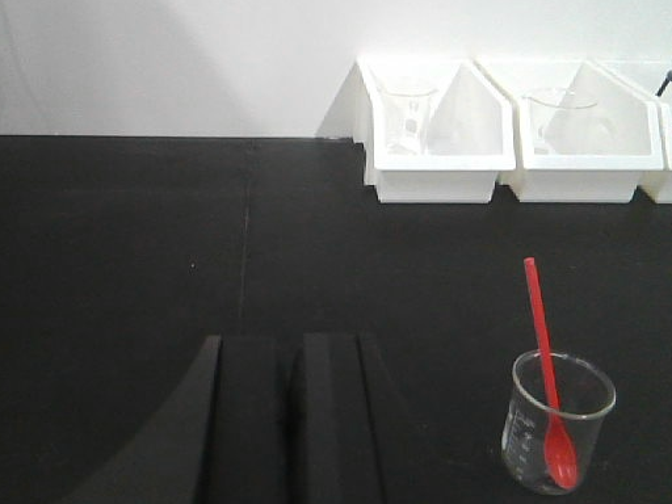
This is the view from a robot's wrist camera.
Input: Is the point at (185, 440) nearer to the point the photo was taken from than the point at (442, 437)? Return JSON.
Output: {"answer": true}
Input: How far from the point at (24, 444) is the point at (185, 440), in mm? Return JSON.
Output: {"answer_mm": 407}
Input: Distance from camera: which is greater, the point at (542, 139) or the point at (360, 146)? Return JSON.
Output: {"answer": "point at (360, 146)"}
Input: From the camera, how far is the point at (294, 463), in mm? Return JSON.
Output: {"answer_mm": 86}
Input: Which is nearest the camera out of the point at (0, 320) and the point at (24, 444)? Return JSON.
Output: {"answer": "point at (24, 444)"}
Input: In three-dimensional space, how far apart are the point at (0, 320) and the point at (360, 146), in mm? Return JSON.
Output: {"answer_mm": 524}
